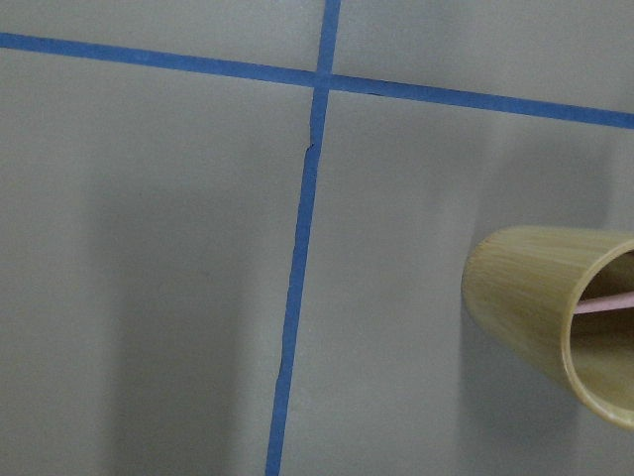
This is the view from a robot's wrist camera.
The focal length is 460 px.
Out of the spot at pixel (524, 301) and the spot at pixel (272, 188), which one is the farther away? Answer in a sentence. That would be the spot at pixel (272, 188).
The spot at pixel (28, 220) is how far from the camera? Tell me briefly. Roughly 0.310m from the viewpoint.
Can you tell how far the spot at pixel (138, 334) is from the camera? Tell me briefly. Looks like 0.317m.
I want to know how far the spot at pixel (314, 168) is from the camera. Answer in a sentence. The spot at pixel (314, 168) sits about 0.310m away.
How far off is the spot at pixel (154, 445) from whoever took this picture? Answer in a sentence. I'd say 0.322m.
The spot at pixel (183, 451) — depth? Tell me briefly. Around 0.323m.
